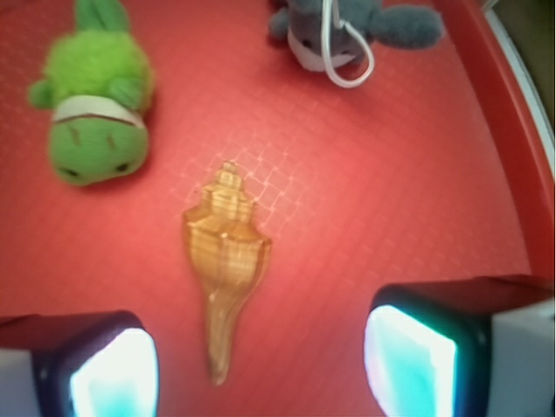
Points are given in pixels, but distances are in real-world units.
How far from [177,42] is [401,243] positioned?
0.466 feet

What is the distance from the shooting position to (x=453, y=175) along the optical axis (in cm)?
13.6

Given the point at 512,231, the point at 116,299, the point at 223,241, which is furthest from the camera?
the point at 512,231

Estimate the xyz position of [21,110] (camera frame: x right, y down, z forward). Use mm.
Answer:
(-114, -48, 123)

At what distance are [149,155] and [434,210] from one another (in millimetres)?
133

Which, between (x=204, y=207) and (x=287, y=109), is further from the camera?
(x=287, y=109)

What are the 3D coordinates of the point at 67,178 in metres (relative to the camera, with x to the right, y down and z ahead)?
(-0.076, -0.013, 0.107)

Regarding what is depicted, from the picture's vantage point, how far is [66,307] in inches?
4.41

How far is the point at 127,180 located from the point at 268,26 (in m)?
0.097

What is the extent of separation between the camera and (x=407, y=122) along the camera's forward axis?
0.452ft

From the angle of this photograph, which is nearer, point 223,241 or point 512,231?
point 223,241

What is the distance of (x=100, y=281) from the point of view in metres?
0.115

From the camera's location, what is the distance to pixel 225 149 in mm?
127

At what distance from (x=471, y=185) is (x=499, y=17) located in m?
0.144

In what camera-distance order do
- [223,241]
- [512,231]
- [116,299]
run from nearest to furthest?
[223,241]
[116,299]
[512,231]

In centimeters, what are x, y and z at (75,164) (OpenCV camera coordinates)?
(-6.7, -1.7, 9.9)

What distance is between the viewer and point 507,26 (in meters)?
0.172

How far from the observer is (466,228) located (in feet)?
0.434

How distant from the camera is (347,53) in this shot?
0.392 feet

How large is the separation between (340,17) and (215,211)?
0.275 feet

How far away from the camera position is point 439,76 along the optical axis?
0.473 feet

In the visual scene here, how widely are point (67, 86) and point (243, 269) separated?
0.091 metres

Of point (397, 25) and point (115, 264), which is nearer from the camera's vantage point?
point (397, 25)
